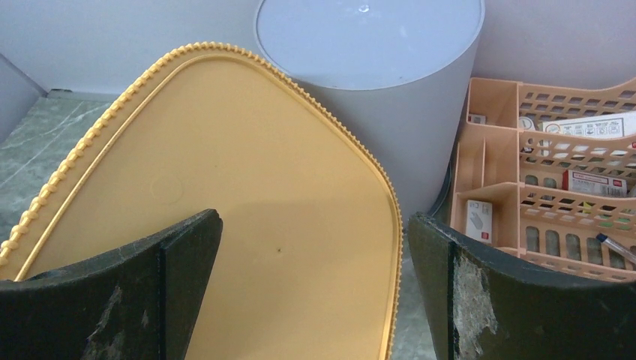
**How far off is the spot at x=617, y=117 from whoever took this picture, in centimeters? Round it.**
Approx. 41 cm.

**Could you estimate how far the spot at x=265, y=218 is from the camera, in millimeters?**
Approx. 175 mm.

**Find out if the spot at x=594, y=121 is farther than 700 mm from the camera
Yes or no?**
No.

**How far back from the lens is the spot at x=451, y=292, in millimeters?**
Approx. 97 mm.

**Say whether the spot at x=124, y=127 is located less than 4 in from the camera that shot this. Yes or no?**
No.

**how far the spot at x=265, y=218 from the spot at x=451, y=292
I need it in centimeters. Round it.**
Approx. 11 cm.

